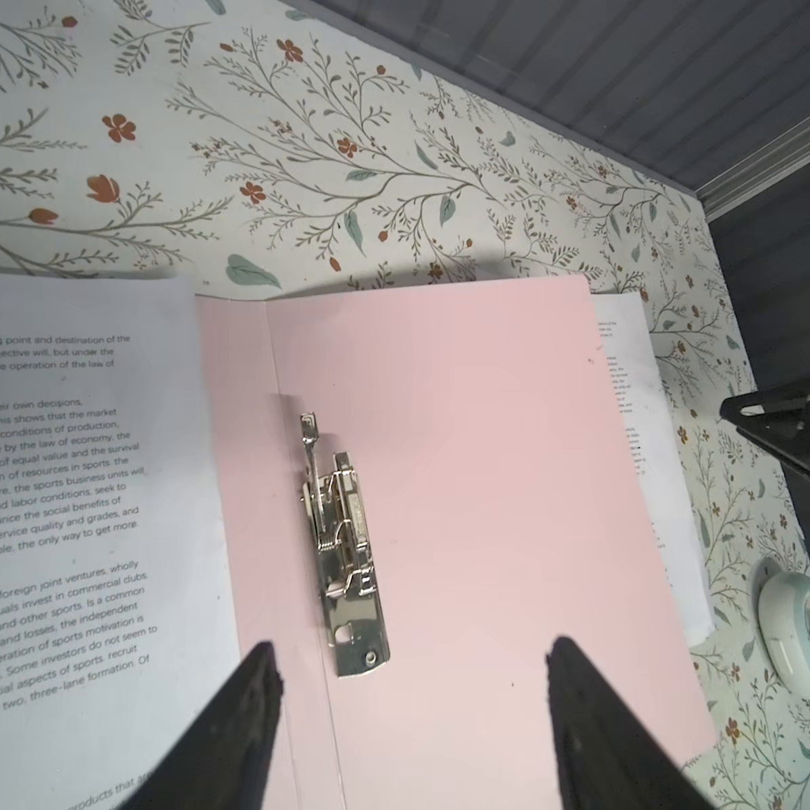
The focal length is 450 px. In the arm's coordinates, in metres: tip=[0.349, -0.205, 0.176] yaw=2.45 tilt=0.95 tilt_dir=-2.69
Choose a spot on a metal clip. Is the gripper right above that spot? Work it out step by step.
Metal clip: pixel (333, 496)
Going straight down, the gripper lands at: (244, 625)
Offset right in the image ≈ 0.038 m
Offset up in the image ≈ 0.060 m
Image right, in the arm's axes = (cos(yaw), sin(yaw)) = (cos(2.45), sin(2.45)) = (-0.770, 0.638)
Image up, in the arm's axes = (-sin(yaw), cos(yaw)) = (-0.638, -0.770)
Move = offset right · image right + offset up · image up = 0.038 · (-0.770, 0.638) + 0.060 · (-0.638, -0.770) = (-0.068, -0.022) m
Target = tip + move = (0.349, -0.205) + (-0.068, -0.022) = (0.281, -0.227) m
Distance to move = √((-0.068)² + (-0.022)²) = 0.071 m
Lined up (within 0.02 m)? 0.071 ≥ 0.02, so no
